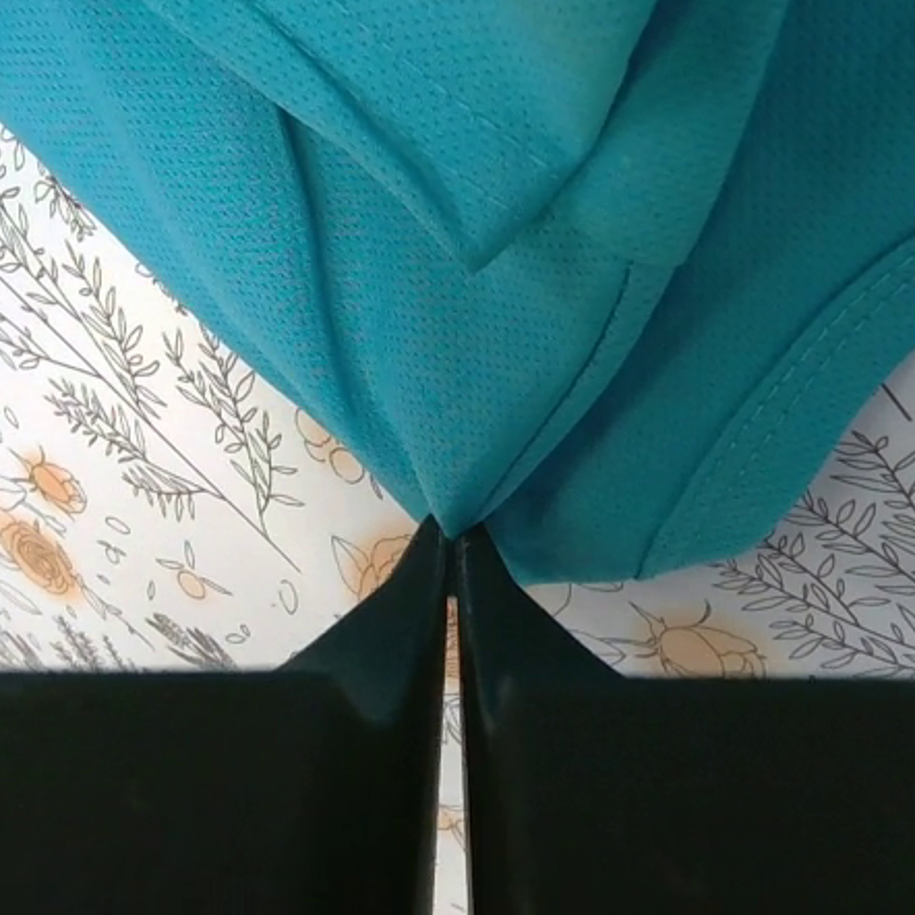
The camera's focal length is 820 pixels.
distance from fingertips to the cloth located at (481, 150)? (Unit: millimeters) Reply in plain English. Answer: The Euclidean distance from the gripper fingertips to the cloth located at (481, 150) is 75 mm.
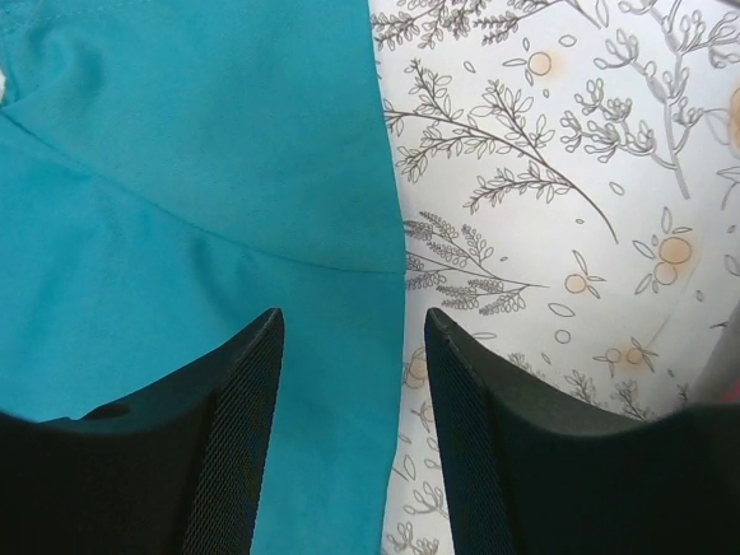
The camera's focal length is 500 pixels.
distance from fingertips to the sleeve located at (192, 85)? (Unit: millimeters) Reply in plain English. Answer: The Euclidean distance from the gripper fingertips to the sleeve located at (192, 85) is 119 mm.
